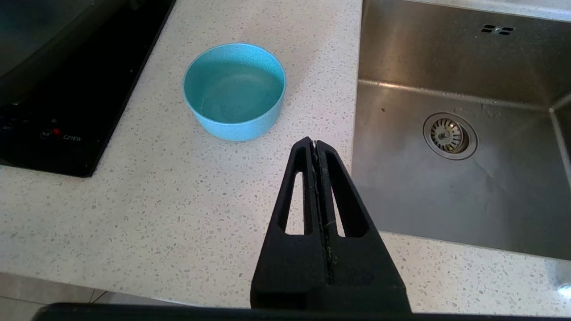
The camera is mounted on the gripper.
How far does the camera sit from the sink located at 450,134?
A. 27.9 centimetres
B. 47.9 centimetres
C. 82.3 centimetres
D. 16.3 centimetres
B.
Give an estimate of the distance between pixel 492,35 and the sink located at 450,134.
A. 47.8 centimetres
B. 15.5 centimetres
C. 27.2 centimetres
B.
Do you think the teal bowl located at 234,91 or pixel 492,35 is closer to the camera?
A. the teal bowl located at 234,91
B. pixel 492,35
A.
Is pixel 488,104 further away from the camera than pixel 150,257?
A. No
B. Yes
B.
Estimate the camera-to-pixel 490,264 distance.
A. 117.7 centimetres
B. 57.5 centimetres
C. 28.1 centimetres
C.
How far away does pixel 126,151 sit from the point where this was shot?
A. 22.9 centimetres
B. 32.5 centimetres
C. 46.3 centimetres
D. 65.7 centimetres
B.
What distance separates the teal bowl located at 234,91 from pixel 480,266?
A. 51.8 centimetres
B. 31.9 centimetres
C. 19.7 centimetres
B.
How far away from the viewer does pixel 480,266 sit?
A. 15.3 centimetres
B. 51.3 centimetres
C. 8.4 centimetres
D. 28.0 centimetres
D.
